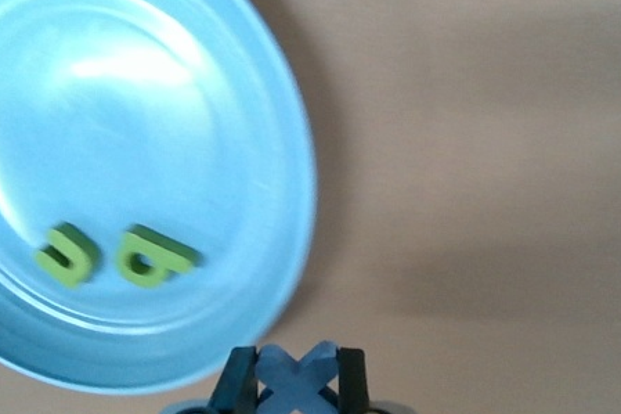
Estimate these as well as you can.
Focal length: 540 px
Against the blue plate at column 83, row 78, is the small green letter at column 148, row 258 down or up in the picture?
down
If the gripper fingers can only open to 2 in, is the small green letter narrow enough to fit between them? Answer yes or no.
yes
